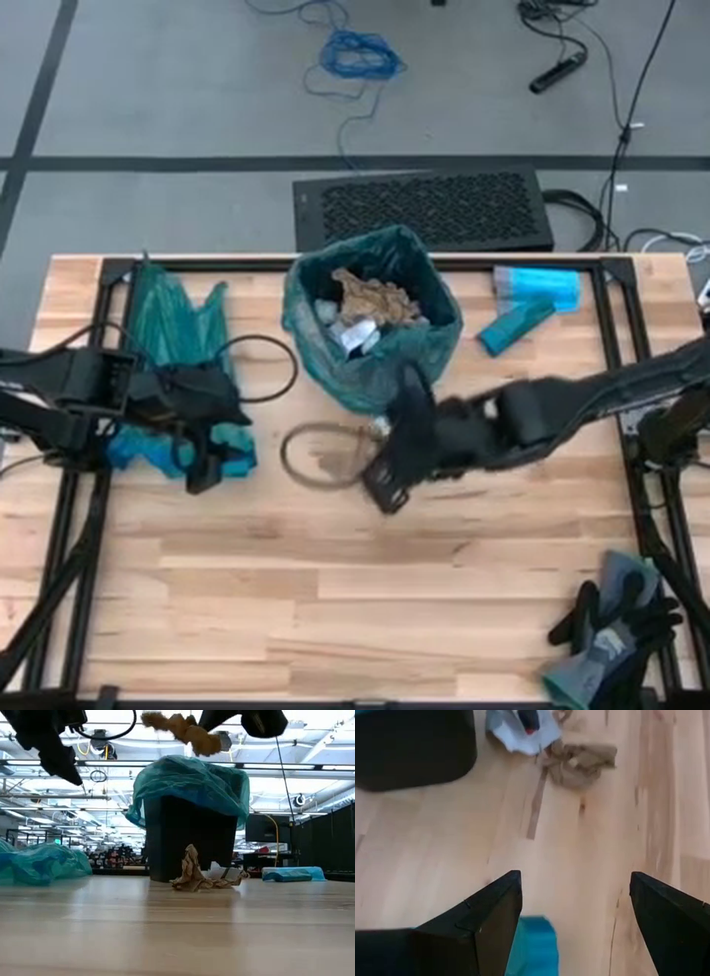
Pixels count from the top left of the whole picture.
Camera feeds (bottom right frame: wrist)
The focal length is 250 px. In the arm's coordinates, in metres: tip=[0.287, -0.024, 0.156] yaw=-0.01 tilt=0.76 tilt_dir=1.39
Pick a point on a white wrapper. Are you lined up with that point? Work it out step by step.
White wrapper: at (521, 720)
Spot straight below the gripper: (546, 915)
Gap right in the picture ≈ -0.036 m
Gap up in the picture ≈ 0.239 m
Picture right, in the arm's axes = (cos(yaw), sin(yaw)) = (cos(-0.01), sin(-0.01)) = (1.000, -0.010)
Picture up, in the arm's axes = (-sin(yaw), cos(yaw)) = (0.010, 1.000)
Move = gap right * picture right + gap up * picture up = -0.036 * (1.000, -0.010) + 0.239 * (0.010, 1.000) = (-0.034, 0.239) m
Target = tip + move = (0.287, -0.024) + (-0.034, 0.239) = (0.253, 0.215) m
Length of the move = sqrt((-0.034)^2 + 0.239^2) = 0.241 m
Lined up (within 0.02 m)? 0.241 >= 0.02, so no
